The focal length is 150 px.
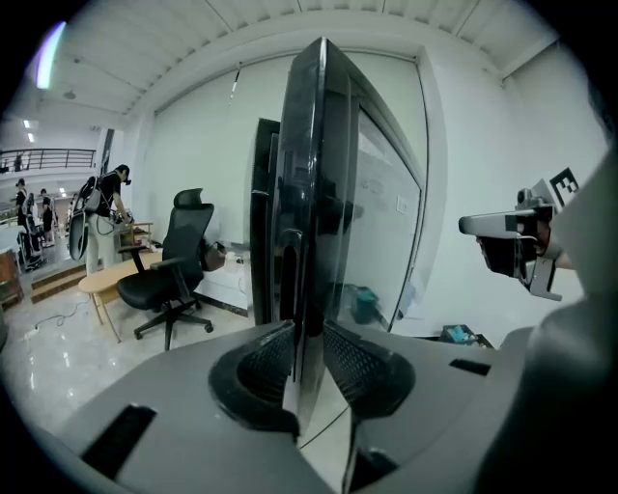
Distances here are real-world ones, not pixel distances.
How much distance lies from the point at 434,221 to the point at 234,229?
1.580 meters

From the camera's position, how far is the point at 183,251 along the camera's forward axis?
90.4 centimetres

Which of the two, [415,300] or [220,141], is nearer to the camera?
[415,300]

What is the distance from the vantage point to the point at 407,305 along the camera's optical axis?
86.1 centimetres

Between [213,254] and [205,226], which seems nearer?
[205,226]

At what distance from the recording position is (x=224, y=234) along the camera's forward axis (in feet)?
4.124

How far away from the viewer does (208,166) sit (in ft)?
3.719

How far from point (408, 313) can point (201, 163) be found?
2.218 meters

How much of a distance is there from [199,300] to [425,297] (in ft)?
6.388

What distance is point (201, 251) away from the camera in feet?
3.812

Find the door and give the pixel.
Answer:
(319, 194)

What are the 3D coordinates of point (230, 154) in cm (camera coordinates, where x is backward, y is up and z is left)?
(-107.2, 83.2, 70.2)

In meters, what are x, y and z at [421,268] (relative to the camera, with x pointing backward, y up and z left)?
(-0.918, -0.149, -0.822)

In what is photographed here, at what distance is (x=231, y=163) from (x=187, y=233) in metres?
0.695

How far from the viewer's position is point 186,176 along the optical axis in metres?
1.199

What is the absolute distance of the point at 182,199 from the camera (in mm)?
960

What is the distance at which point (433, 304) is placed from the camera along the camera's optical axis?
2.669 ft

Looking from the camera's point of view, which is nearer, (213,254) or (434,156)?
(434,156)
